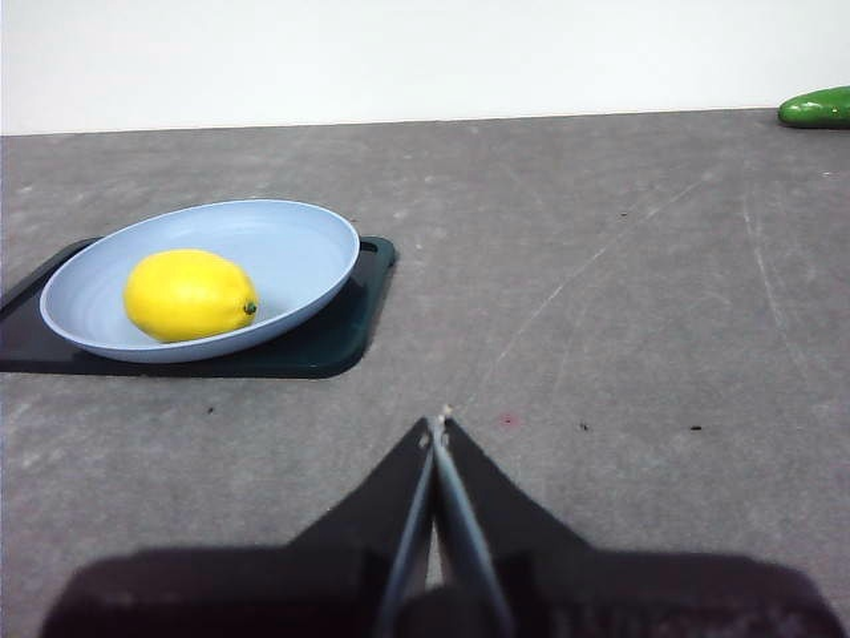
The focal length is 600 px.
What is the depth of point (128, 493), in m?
0.279
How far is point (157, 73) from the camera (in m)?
0.746
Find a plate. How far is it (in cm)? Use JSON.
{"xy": [299, 253], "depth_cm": 43.9}
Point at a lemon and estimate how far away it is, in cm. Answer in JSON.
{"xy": [190, 294], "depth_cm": 32.6}
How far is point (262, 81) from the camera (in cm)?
74.3
